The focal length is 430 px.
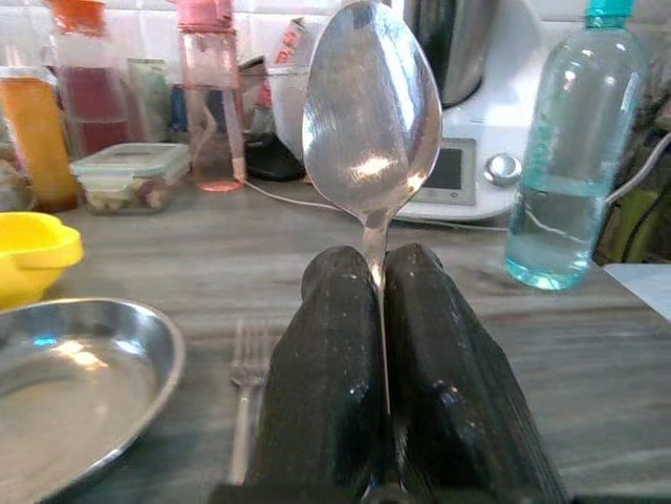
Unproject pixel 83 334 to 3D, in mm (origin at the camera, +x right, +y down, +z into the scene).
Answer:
(-155, 56, 260)

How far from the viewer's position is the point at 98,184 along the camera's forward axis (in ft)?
1.557

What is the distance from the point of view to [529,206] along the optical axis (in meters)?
0.349

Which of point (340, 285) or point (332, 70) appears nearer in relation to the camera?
point (340, 285)

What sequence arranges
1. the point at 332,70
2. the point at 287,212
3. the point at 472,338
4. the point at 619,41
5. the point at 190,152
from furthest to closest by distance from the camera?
1. the point at 190,152
2. the point at 287,212
3. the point at 619,41
4. the point at 332,70
5. the point at 472,338

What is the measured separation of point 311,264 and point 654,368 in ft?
0.929

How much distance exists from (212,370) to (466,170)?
35.4 centimetres

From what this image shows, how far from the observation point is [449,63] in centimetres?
47.8

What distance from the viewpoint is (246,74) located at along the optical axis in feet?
2.035

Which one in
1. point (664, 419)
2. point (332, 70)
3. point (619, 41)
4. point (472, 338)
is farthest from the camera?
point (619, 41)

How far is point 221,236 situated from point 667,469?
0.391m

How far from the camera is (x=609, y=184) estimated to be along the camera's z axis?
1.069 feet

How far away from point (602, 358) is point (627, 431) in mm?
64

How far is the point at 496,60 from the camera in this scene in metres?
0.533

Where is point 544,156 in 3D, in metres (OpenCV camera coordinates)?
(0.165, -0.069, 0.331)

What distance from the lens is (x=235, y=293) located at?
343 millimetres

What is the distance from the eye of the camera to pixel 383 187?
11.0 centimetres

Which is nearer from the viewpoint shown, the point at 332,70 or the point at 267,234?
the point at 332,70

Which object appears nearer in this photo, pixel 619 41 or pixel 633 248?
pixel 619 41

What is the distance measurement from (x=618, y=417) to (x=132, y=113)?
0.713 meters

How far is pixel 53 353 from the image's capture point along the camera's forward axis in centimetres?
25.2

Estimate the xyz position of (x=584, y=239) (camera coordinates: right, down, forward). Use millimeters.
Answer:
(203, -4, 343)

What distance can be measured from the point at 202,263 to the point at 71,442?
0.204 metres
